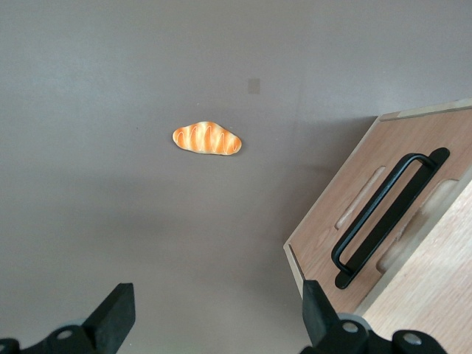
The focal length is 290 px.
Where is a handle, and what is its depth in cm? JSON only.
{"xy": [431, 162], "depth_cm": 32.8}
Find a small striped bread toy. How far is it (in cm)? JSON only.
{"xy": [203, 136], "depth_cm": 54.9}
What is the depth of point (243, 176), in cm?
59.2
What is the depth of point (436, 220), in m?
0.277
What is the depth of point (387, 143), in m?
0.470
